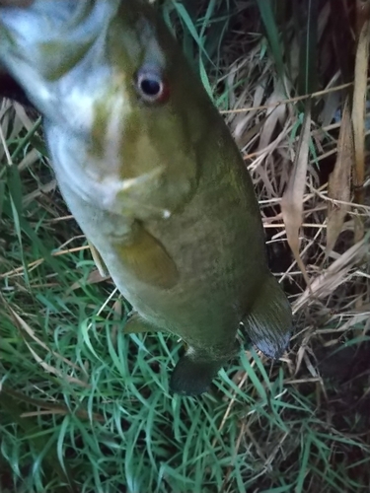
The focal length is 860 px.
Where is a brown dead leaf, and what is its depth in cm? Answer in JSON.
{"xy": [297, 192], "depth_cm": 75.2}
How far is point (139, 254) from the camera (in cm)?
54.2
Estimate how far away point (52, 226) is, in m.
0.899
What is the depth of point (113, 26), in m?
0.467
